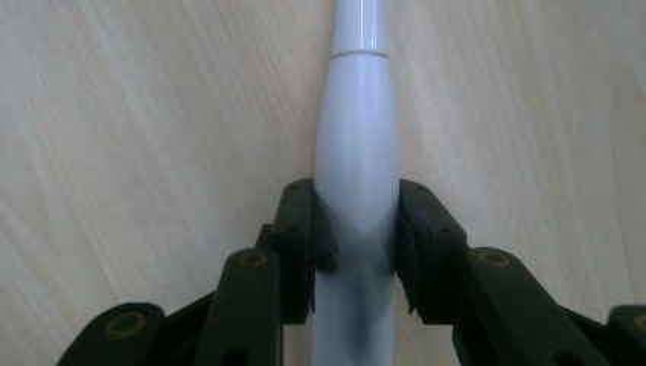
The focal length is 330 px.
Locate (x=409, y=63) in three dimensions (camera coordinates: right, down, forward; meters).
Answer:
(0.029, -0.040, 0.111)

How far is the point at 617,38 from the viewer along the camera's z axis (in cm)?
11.0

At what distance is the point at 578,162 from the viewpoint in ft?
0.382

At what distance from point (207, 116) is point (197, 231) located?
0.041 meters

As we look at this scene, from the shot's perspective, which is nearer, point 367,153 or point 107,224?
point 367,153

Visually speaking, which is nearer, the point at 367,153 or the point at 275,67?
the point at 367,153

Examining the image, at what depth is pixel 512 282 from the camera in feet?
0.202

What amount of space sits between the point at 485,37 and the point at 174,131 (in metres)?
0.110

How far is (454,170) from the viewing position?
0.116 meters

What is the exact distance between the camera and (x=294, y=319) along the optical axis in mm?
74

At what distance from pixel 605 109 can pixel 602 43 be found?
22mm

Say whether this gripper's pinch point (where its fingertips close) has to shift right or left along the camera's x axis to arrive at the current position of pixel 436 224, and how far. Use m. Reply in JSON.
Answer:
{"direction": "right", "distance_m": 0.017}

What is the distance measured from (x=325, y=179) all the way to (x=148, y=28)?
8.0cm

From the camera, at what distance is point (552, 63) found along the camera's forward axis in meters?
0.111

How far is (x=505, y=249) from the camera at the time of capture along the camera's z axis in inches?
4.79

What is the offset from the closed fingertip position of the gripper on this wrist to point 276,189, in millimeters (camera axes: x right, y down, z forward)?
(-25, -4, 5)

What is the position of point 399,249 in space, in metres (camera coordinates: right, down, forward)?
(0.021, 0.018, 0.089)

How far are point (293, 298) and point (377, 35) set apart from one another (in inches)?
2.61

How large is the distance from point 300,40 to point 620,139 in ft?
0.381

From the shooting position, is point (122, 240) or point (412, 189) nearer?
point (412, 189)

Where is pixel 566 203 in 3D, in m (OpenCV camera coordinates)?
(0.088, 0.008, 0.119)

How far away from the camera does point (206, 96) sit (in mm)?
112

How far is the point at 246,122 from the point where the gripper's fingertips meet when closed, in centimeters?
4.4

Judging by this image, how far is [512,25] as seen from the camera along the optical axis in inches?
4.28

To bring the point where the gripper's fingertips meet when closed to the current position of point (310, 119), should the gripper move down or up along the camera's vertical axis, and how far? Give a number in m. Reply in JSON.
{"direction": "up", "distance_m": 0.028}
